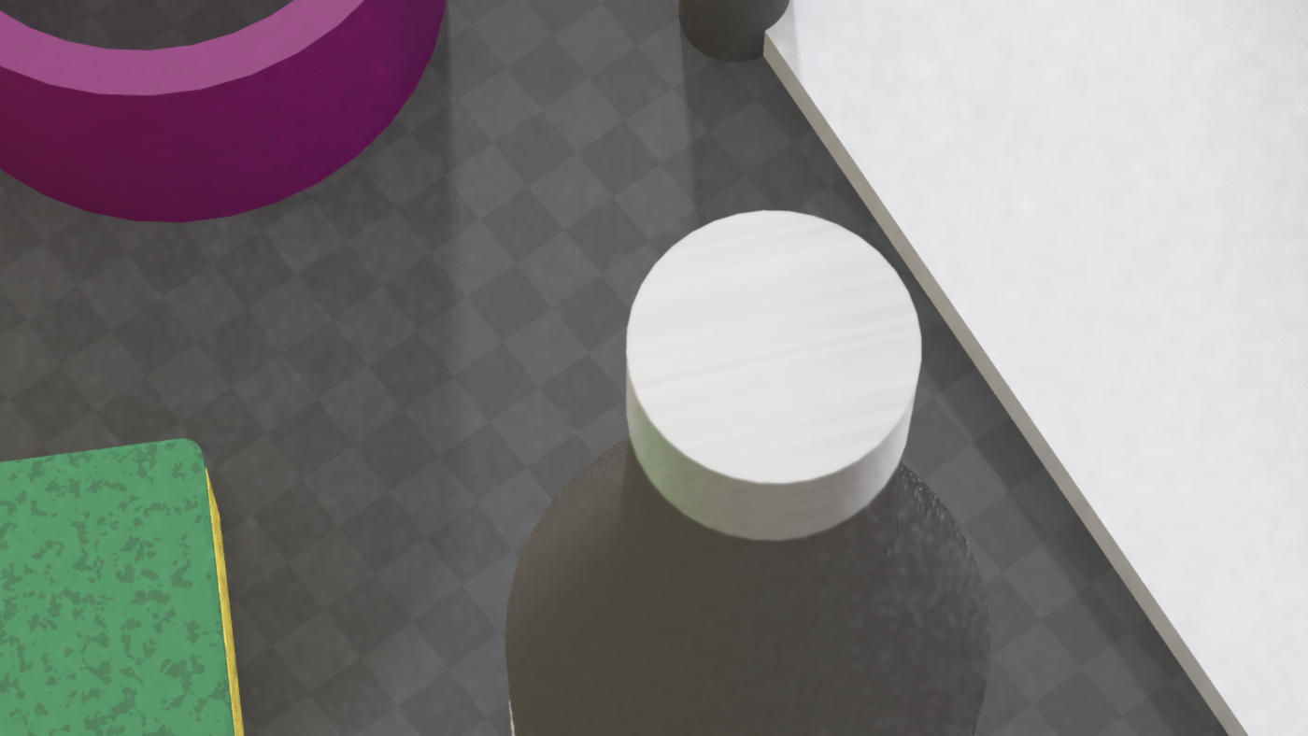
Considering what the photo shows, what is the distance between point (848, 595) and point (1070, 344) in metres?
0.213

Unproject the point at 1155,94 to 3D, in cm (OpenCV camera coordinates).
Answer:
(8.4, -4.6, 66.0)

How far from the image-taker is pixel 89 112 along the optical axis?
0.623 metres

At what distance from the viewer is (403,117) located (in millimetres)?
668

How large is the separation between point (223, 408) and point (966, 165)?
0.129m

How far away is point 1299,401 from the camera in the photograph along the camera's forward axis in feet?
2.099

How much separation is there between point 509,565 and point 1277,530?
0.403ft

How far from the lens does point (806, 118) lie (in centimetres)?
66.8

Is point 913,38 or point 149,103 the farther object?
point 913,38

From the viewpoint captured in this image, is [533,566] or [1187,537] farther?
[1187,537]

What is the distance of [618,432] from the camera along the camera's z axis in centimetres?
64.7

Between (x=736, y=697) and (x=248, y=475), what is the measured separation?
20.7 centimetres

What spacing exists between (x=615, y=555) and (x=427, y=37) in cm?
22.8

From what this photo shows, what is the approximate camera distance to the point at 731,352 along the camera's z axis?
1.319 ft

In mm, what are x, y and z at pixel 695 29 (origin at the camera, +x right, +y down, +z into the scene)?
(7, -57, 667)

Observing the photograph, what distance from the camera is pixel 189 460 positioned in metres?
0.612

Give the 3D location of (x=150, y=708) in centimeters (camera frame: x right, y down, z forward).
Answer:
(-7.6, 5.1, 59.7)

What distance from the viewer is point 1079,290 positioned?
64.7 centimetres

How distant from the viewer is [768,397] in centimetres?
40.0

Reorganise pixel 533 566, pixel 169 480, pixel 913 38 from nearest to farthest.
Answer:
pixel 533 566, pixel 169 480, pixel 913 38

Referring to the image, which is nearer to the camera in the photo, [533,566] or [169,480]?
[533,566]

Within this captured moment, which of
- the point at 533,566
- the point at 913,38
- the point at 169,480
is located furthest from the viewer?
the point at 913,38

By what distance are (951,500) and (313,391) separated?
0.347 ft
